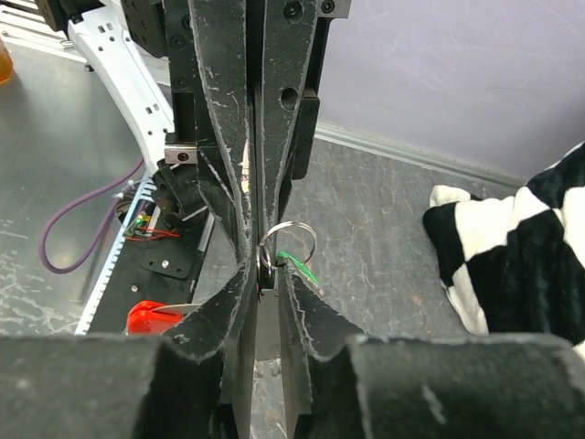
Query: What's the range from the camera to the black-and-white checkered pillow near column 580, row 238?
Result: 0.49 metres
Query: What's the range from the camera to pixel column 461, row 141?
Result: 0.80 metres
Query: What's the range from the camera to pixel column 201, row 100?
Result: 0.18 metres
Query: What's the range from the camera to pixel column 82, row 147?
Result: 0.62 metres
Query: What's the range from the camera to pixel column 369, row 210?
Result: 0.68 metres
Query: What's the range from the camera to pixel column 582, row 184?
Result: 0.53 metres
